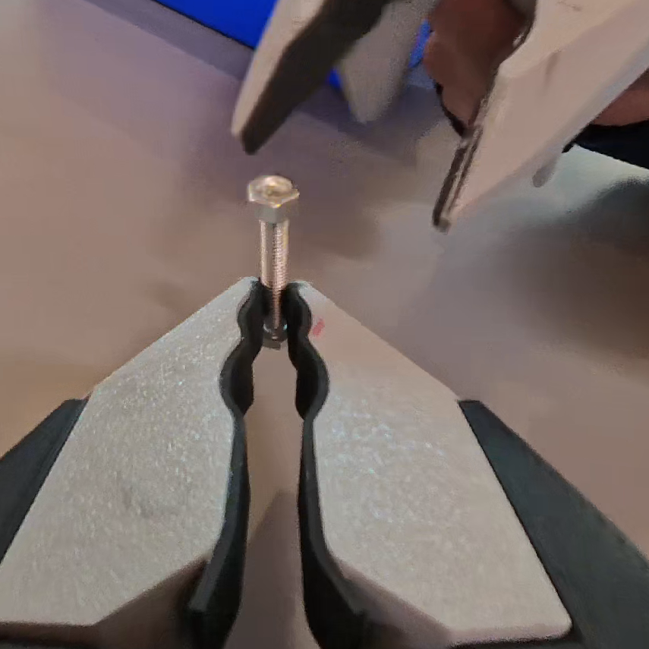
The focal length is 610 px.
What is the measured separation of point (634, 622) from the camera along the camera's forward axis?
0.07 metres

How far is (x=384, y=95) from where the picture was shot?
18.1 cm

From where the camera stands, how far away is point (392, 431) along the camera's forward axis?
0.09m

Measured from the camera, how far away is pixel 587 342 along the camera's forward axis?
0.25 m

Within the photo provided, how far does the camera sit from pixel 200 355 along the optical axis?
0.340ft

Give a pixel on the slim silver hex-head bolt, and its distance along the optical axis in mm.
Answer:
(273, 245), 125 mm

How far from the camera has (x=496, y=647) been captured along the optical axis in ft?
0.21

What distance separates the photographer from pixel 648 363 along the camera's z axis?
24.3 centimetres

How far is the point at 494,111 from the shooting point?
4.40 inches

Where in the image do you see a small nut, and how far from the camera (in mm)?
(275, 330), 138 mm
